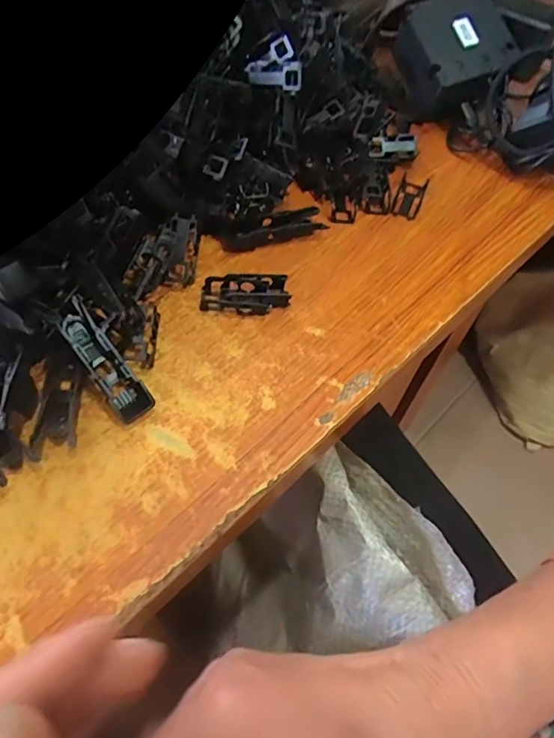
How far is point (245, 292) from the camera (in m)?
0.30
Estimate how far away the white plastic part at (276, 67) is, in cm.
34.7
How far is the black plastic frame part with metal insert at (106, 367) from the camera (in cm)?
26.1
